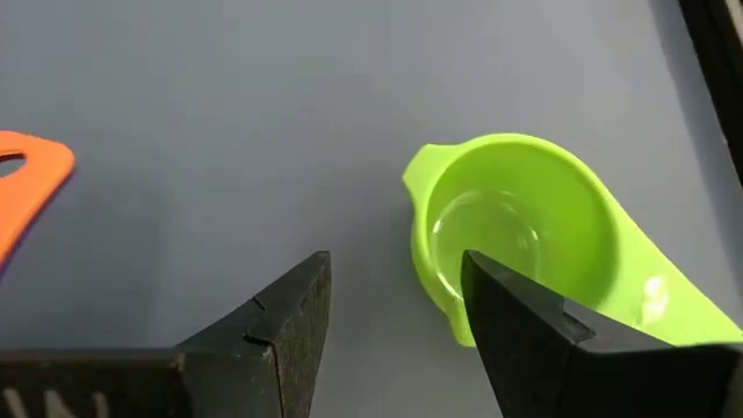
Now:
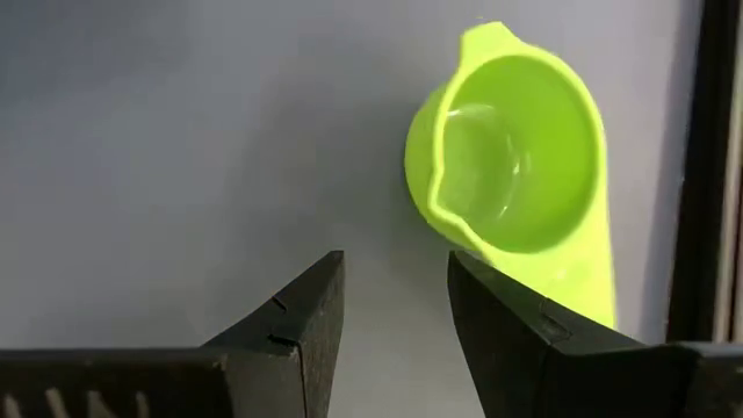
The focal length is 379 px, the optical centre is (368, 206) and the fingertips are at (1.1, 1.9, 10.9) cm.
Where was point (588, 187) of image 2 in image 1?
[607, 231]
